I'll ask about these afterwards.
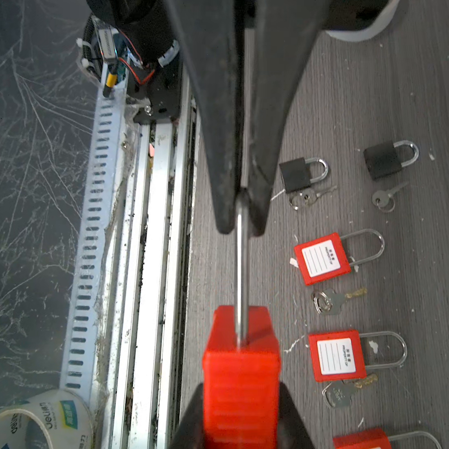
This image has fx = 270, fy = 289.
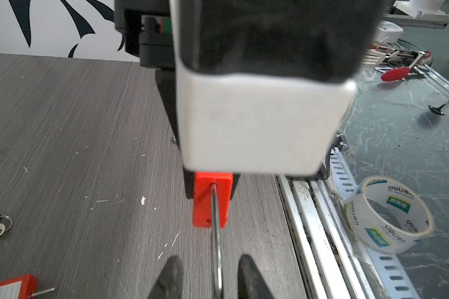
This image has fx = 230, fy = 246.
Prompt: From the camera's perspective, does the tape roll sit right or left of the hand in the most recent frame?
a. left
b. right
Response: b. right

